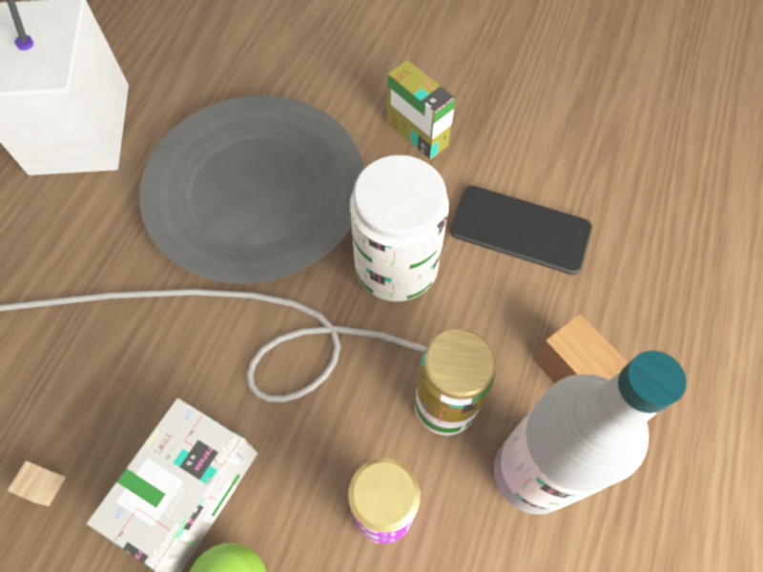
Input: Say the depth of the can at (x=383, y=499). Use a full sentence.
Output: In camera coordinates, the can at (x=383, y=499) has a depth of 46.9 centimetres.
Input: I'd like the distance from the camera to the jar at (x=398, y=226). Use a full sentence.
Output: The range from the camera to the jar at (x=398, y=226) is 55.5 centimetres.
Input: At what distance from the camera does the box at (x=419, y=109) appear? Use a full sentence.
Output: From the lens, the box at (x=419, y=109) is about 70.6 centimetres away.
Input: Which is the more distant of the point at (x=207, y=28) and the point at (x=243, y=304)? Use a full sentence.
Output: Between the point at (x=207, y=28) and the point at (x=243, y=304), the more distant from the lens is the point at (x=207, y=28).
Input: How far is the point at (x=485, y=42) from where the picture was taken? Tell me briefly.
Output: The point at (x=485, y=42) is at a depth of 84.2 centimetres.
Input: The box at (x=419, y=109) is how far from the point at (x=243, y=304)? Use a full sentence.
Output: A straight line from the point at (x=243, y=304) to the box at (x=419, y=109) would be 28.7 centimetres long.
Input: Say the depth of the point at (x=318, y=520). Use a full sentence.
Output: From the lens, the point at (x=318, y=520) is about 58.9 centimetres away.
